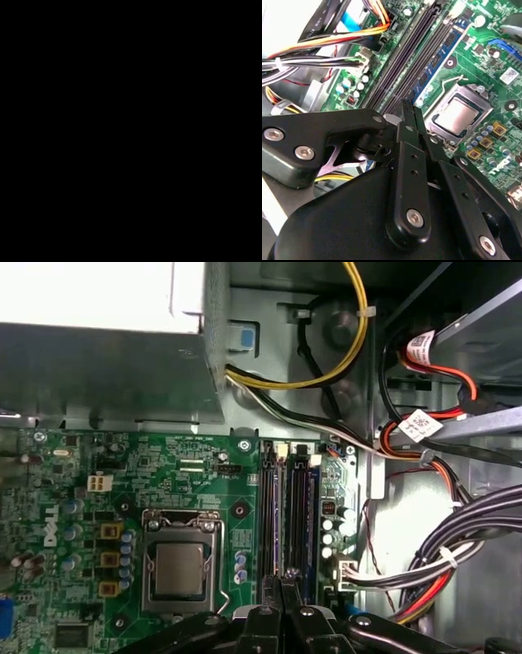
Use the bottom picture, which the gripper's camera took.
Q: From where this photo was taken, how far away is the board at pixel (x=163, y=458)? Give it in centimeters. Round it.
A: Depth: 21 cm.
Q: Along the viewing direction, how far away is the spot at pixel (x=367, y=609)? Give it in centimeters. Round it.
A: It's about 23 cm away.
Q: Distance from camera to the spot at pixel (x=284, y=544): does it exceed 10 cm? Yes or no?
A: yes
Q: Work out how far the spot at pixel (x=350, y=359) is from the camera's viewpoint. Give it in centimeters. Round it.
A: Somewhere near 17 cm.
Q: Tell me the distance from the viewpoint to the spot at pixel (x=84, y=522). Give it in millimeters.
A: The depth is 209 mm.
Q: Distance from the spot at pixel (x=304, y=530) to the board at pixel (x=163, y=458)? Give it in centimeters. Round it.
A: I'd say 10 cm.
